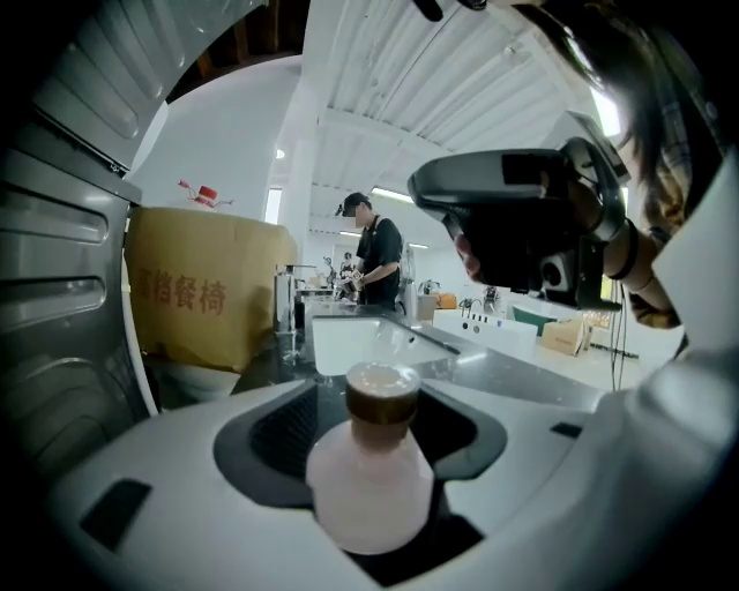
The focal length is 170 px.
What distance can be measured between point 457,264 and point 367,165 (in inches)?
165.39

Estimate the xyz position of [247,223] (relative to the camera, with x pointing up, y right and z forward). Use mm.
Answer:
(198, -326, 393)

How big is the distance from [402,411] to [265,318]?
0.467m

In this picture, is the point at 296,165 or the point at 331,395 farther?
the point at 296,165

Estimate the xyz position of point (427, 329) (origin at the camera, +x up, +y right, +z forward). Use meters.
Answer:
(-0.107, 0.190, 0.543)

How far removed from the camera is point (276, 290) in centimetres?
38.6

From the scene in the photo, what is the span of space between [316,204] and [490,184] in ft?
14.911

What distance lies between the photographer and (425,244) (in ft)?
17.244

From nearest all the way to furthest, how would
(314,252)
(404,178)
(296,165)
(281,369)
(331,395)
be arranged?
(331,395) < (281,369) < (296,165) < (404,178) < (314,252)

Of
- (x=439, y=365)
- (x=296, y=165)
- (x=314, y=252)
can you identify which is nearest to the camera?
(x=439, y=365)

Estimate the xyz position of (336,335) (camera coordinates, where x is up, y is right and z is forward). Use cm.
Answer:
(-13.7, -11.5, 60.2)

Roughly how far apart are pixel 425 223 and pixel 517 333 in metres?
3.442

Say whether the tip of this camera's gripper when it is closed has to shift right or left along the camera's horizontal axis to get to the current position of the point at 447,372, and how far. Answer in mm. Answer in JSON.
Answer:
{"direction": "right", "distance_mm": 120}

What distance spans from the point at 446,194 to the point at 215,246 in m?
0.532

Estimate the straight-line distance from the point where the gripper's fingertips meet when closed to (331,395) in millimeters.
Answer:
117

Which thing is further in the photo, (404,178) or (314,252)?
(314,252)

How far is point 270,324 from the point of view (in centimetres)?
44.3

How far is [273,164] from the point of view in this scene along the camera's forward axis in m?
0.849

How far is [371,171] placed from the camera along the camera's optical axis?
267.3 centimetres

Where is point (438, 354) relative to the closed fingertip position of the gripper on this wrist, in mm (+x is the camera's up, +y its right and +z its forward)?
(-89, 160, 287)

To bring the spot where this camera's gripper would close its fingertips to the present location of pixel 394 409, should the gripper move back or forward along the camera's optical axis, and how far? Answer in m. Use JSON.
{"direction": "back", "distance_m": 0.031}

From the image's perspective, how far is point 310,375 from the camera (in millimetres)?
233

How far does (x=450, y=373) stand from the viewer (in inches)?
9.96

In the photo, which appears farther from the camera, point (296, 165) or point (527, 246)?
point (296, 165)

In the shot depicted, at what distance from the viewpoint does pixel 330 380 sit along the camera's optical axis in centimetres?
22.2

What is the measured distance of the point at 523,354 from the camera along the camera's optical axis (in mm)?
1657

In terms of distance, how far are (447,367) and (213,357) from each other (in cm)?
57.9
